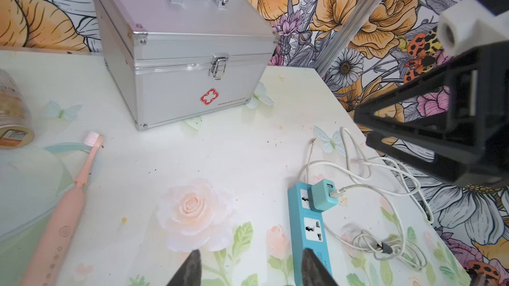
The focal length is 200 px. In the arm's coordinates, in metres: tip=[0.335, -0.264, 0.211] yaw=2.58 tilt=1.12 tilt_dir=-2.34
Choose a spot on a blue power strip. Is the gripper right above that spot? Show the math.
Blue power strip: pixel (307, 223)
Going straight down, the gripper lands at: (191, 283)
Error right in the image ≈ 0.175 m
Error up in the image ≈ 0.082 m
Image right, in the arm's axes = (cos(yaw), sin(yaw)) = (cos(2.58), sin(2.58)) = (-0.846, 0.533)
Image up, in the arm's axes = (-sin(yaw), cos(yaw)) = (-0.533, -0.846)
Move = error right × image right + error up × image up = 0.175 × (-0.846, 0.533) + 0.082 × (-0.533, -0.846) = (-0.192, 0.024) m
Goal = tip + move = (0.335, -0.264) + (-0.192, 0.024) = (0.143, -0.240) m
Distance to move = √((-0.192)² + 0.024²) = 0.193 m
Lined up (within 0.02 m)? 0.193 ≥ 0.02, so no
